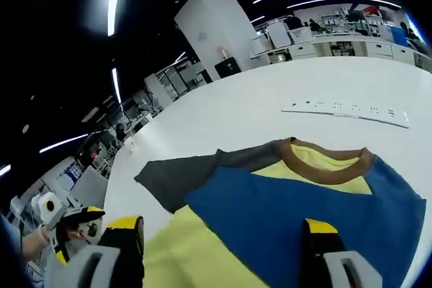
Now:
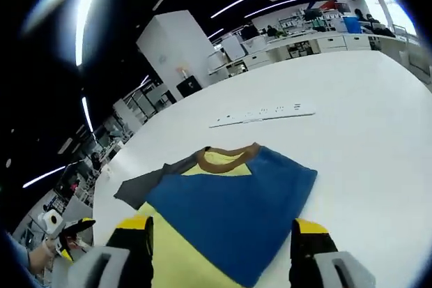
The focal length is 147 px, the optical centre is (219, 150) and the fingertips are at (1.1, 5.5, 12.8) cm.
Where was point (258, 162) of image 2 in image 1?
[376, 178]
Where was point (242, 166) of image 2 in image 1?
[359, 180]
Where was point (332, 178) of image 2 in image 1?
out of view
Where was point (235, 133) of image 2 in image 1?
[323, 126]
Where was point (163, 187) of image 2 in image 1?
[221, 186]
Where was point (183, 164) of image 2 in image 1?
[254, 157]
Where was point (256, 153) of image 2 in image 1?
[371, 164]
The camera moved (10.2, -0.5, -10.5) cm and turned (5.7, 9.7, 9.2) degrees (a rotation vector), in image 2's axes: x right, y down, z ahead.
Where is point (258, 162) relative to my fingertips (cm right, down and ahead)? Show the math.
Match in image 1: (376, 178)
Lens distortion: too large to triangulate
Depth by eye ~ 22.1 cm
Right of the camera ~ 6.0 cm
Down from the camera ~ 1.9 cm
From the fingertips = (right, down, depth) - fingertips = (6.0, 1.9, 22.1) - (1.1, 5.5, 12.8) = (4.9, -3.6, 9.3) cm
Between the fingers? no
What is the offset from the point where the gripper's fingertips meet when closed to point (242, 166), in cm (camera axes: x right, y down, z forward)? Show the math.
Match in image 1: (359, 180)
Lens distortion: too large to triangulate
Depth by eye ~ 23.4 cm
Right of the camera = (x - centre x) * depth / focal length = (242 - 219) * 23.4 / 147 = 3.7 cm
Down from the camera = (y - centre y) * depth / focal length = (166 - 150) * 23.4 / 147 = 2.5 cm
From the fingertips = (right, down, depth) - fingertips = (3.7, 2.5, 23.4) - (1.1, 5.5, 12.8) = (2.6, -3.0, 10.6) cm
Between the fingers? no
